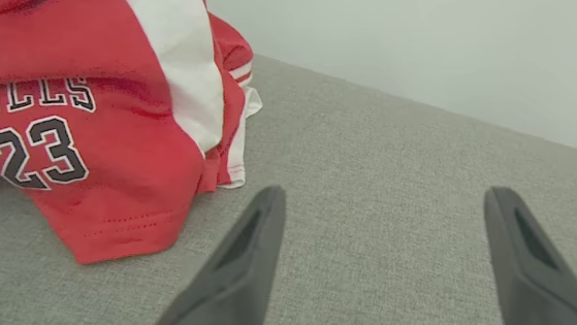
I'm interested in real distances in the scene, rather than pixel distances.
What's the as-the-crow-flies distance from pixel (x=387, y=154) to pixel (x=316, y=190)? Approx. 7.1 centimeters
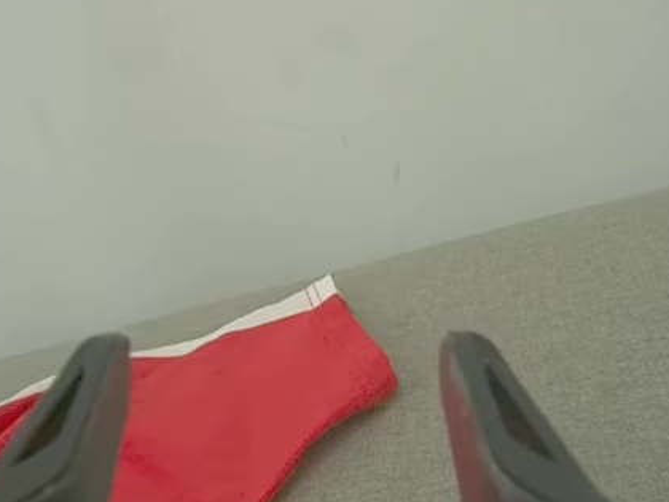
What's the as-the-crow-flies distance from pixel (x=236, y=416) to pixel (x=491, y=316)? Approx. 13.0 centimeters
